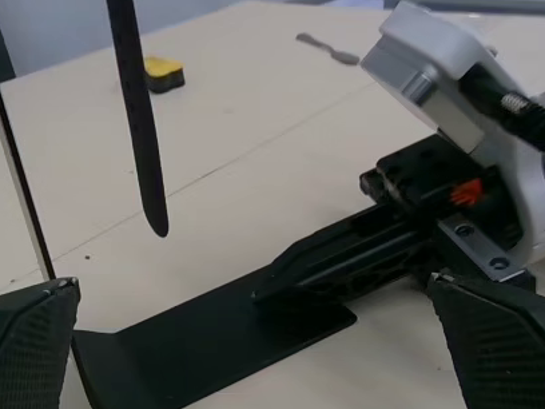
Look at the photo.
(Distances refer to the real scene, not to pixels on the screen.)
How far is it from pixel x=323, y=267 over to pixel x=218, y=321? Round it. My estimate is 6 cm.
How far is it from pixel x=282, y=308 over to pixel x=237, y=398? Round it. My estimate is 5 cm.
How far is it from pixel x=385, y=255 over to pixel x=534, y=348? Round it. My estimate is 15 cm.
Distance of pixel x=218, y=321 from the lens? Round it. Maybe 24 cm.
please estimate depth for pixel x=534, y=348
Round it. Depth: 7 cm.
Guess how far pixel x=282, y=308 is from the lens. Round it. Roughly 24 cm.
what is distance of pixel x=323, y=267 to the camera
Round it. Its depth is about 23 cm.
